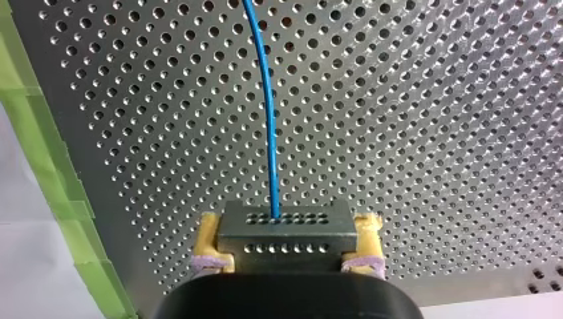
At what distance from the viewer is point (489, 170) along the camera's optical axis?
42.1 cm

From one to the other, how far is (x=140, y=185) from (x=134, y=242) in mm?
84

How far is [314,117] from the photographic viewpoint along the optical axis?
377mm

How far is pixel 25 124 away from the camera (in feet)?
1.215

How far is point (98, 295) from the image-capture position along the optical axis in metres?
0.507

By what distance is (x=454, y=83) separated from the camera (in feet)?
1.192

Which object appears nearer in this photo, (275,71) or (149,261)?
(275,71)

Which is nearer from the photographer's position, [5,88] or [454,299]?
[5,88]

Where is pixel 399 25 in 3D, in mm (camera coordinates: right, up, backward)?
(96, 120, -333)

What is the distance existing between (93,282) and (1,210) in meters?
0.133

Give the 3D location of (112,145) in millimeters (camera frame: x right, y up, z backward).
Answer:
(-164, 24, -386)

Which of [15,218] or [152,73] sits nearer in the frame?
[152,73]

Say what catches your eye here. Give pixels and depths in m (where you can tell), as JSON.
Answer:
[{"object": "blue cable", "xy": [266, 100]}, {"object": "perforated counter", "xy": [430, 133], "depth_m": 0.392}, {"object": "connector", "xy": [286, 225]}]

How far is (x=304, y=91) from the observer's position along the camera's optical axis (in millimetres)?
362

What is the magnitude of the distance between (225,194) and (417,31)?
0.793ft

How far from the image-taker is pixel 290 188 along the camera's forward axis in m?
0.424

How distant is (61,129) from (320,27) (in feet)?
0.834

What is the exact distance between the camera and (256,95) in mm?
362
